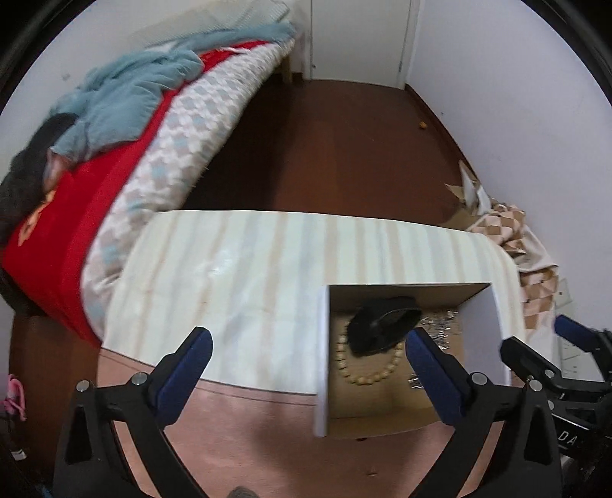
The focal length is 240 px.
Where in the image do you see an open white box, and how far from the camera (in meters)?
(322, 345), 0.170 meters

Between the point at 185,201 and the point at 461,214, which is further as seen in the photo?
the point at 461,214

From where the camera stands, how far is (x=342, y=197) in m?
0.936

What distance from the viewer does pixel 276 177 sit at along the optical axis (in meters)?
0.988

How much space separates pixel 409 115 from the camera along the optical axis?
1.364 meters

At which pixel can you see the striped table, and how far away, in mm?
(245, 268), 273 mm

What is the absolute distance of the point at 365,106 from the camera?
138.5cm

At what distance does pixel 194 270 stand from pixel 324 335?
189 mm

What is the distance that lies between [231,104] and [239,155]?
1.889ft

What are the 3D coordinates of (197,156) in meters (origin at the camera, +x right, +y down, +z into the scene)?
(-0.228, -0.214, 0.414)

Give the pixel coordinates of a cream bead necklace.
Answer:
[367, 377]

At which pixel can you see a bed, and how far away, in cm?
(126, 153), 33.4 cm

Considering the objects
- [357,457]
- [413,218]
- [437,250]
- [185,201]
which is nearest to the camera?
[357,457]

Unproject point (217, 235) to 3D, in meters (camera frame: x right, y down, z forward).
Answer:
(-0.120, -0.033, 0.296)

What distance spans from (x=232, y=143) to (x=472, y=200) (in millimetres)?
1172

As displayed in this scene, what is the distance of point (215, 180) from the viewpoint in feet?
3.225

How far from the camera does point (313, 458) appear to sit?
0.173 meters

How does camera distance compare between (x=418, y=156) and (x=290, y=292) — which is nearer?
(x=290, y=292)

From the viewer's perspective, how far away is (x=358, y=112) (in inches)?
52.45

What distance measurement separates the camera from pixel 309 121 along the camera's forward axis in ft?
4.091

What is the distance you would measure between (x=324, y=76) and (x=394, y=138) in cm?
111.7
